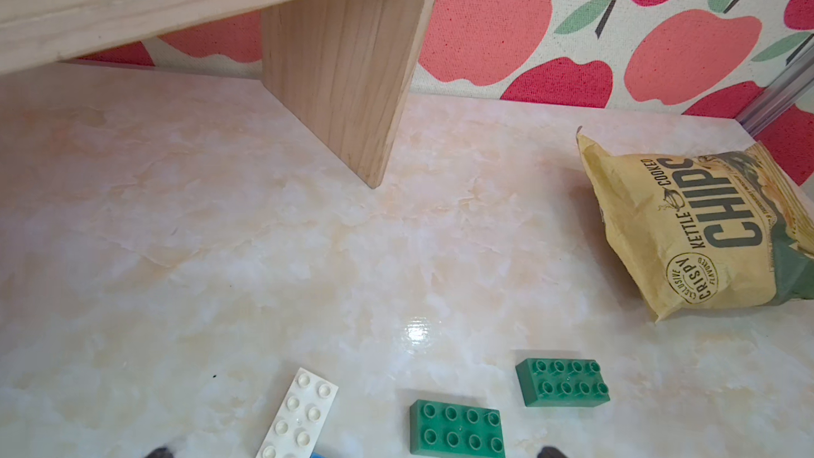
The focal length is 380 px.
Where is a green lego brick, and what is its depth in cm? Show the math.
Location: (455, 432)
Edges: (410, 425), (502, 437)
Apparent size = √((502 - 410)² + (437 - 425)²) = 93 px
Physical size ≈ 6.5 cm
Depth = focal length · physical size / apparent size = 380 · 6.5 / 93 = 26.6 cm
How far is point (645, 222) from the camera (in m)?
0.365
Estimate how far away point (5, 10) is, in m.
0.122
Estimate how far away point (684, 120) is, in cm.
59.5
